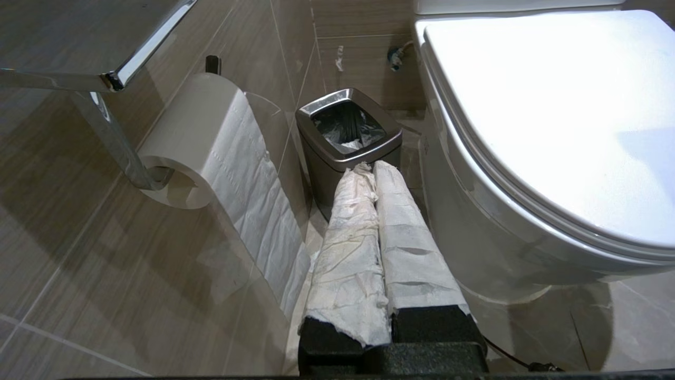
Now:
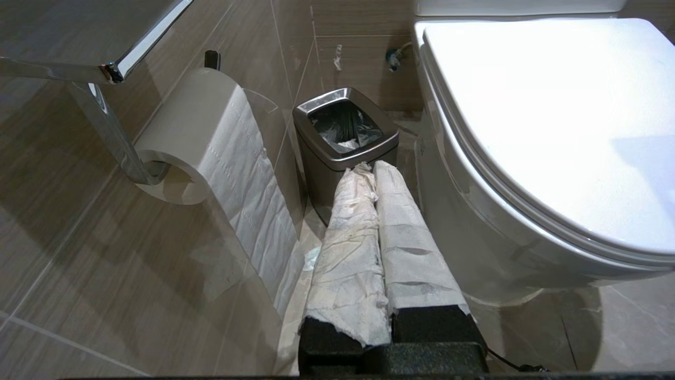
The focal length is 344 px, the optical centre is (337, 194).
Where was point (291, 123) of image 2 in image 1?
[294, 125]
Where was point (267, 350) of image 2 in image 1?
[275, 352]
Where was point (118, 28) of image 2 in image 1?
[119, 36]
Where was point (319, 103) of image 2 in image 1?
[321, 105]
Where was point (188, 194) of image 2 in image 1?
[192, 198]
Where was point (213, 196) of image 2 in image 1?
[216, 199]
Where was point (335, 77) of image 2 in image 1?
[337, 78]
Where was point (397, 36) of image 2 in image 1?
[399, 35]
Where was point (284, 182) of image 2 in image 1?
[288, 184]
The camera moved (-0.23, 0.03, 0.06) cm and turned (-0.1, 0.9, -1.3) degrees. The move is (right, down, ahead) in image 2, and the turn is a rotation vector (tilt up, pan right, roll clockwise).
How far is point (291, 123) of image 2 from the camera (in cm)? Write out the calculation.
In image 1: (294, 125)
Lens distortion: small
Corrected for the turn = (294, 125) rotated by (0.1, -0.9, 1.3) degrees = (290, 123)
Disparity in x = 290 - 291 = -1 px, too small to triangulate
Depth: about 81.6 cm
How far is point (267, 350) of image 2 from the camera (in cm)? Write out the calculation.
In image 1: (275, 352)
Lens distortion: small
Corrected for the turn = (275, 352) rotated by (0.1, -0.9, 1.3) degrees = (266, 350)
Disparity in x = 266 - 267 = -1 px, too small to triangulate
Depth: about 67.6 cm
